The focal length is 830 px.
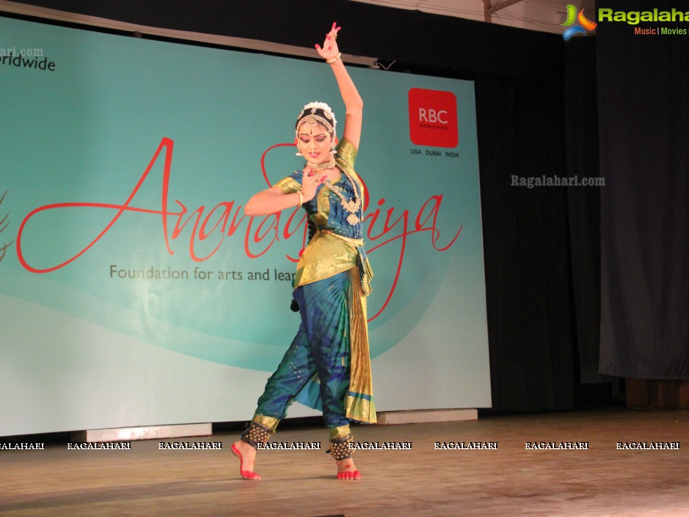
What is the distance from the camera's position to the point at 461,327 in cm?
590

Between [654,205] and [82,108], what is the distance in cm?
399

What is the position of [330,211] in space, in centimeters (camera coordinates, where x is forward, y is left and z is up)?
(302, 5, 17)

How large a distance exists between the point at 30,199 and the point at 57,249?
1.02 ft

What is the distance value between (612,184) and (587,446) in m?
2.47

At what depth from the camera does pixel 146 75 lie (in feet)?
16.3

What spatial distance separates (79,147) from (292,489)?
2.74 m

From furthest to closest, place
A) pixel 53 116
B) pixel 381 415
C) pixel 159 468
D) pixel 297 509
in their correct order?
pixel 381 415, pixel 53 116, pixel 159 468, pixel 297 509

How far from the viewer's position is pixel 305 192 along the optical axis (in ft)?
9.45

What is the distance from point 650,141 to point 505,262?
4.49ft

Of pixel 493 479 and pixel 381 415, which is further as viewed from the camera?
pixel 381 415

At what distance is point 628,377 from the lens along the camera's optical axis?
20.1ft

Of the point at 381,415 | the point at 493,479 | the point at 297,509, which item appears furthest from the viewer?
the point at 381,415

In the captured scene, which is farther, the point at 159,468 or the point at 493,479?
the point at 159,468

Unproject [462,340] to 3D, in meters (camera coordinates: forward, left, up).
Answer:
(5.89, -0.83, -0.58)

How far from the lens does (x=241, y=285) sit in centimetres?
515

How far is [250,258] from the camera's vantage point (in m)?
5.20

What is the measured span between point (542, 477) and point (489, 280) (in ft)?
11.3

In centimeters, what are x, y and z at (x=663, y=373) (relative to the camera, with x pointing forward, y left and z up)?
(602, -231, -83)

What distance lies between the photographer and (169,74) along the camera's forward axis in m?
5.04

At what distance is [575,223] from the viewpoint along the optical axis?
20.9 ft

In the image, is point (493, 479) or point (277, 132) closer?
point (493, 479)

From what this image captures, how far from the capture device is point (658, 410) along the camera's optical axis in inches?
249
